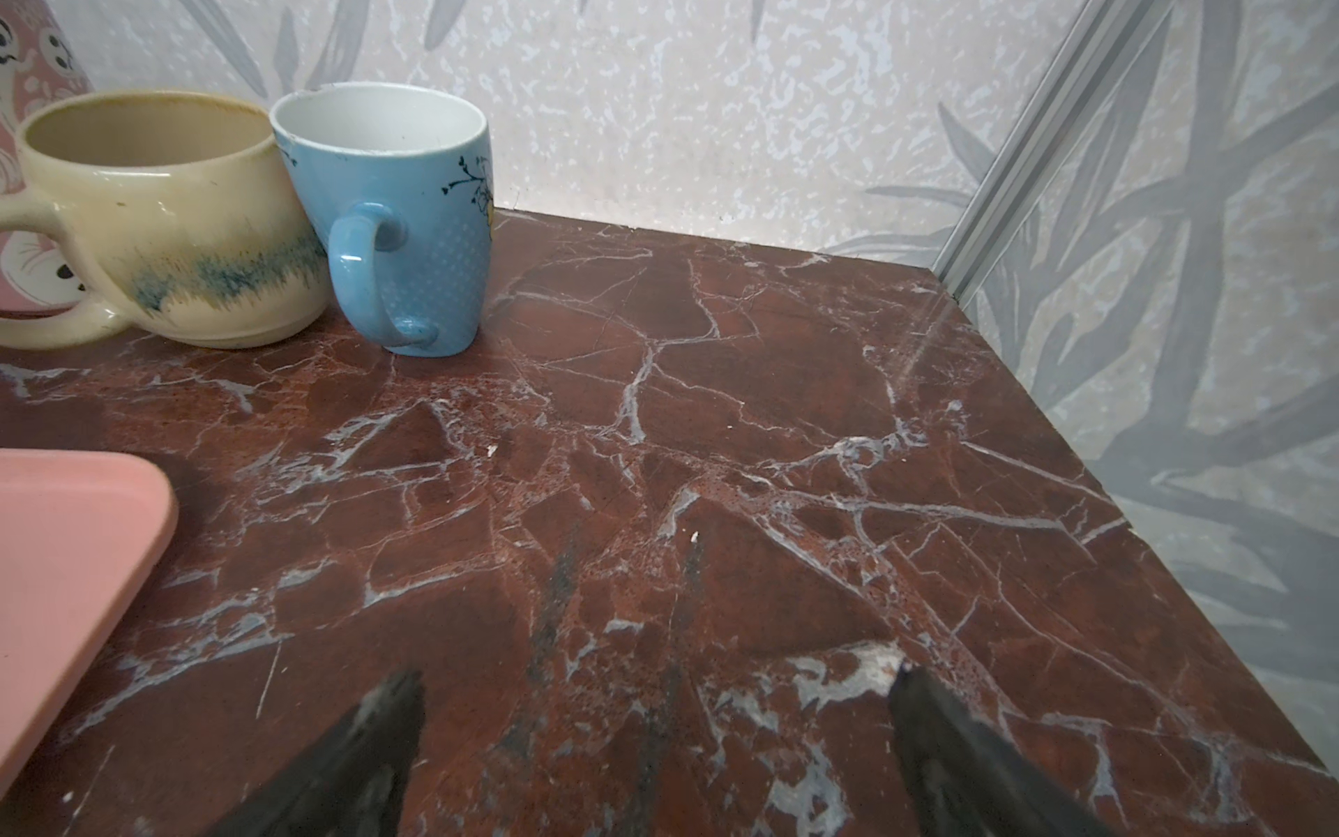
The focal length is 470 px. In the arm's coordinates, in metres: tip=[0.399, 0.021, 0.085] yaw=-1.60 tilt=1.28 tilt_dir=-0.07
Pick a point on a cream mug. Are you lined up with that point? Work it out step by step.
Cream mug: at (173, 217)
Spot straight below the gripper: (613, 783)
Offset right in the picture ≈ -0.183 m
Offset up in the picture ≈ 0.150 m
Picture right, in the arm's axes = (cos(yaw), sin(yaw)) = (cos(-1.60), sin(-1.60)) = (-0.029, -1.000)
Picture up, in the arm's axes = (-sin(yaw), cos(yaw)) = (1.000, -0.029)
Move = offset right × picture right + offset up × picture up = -0.183 × (-0.029, -1.000) + 0.150 × (1.000, -0.029) = (0.155, 0.179) m
New position = tip + move = (0.399, 0.021) + (0.155, 0.179) = (0.554, 0.200) m
Distance to move = √(0.155² + 0.179²) = 0.237 m
Lined up (within 0.02 m)? 0.237 ≥ 0.02, so no
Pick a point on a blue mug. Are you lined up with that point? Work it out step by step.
Blue mug: at (405, 225)
Spot straight below the gripper: (613, 783)
Offset right in the picture ≈ -0.101 m
Offset up in the picture ≈ 0.160 m
Picture right, in the arm's axes = (cos(yaw), sin(yaw)) = (cos(-1.60), sin(-1.60)) = (-0.029, -1.000)
Picture up, in the arm's axes = (-sin(yaw), cos(yaw)) = (1.000, -0.029)
Move = offset right × picture right + offset up × picture up = -0.101 × (-0.029, -1.000) + 0.160 × (1.000, -0.029) = (0.163, 0.096) m
New position = tip + move = (0.399, 0.021) + (0.163, 0.096) = (0.562, 0.117) m
Distance to move = √(0.163² + 0.096²) = 0.189 m
Lined up (within 0.02 m)? 0.189 ≥ 0.02, so no
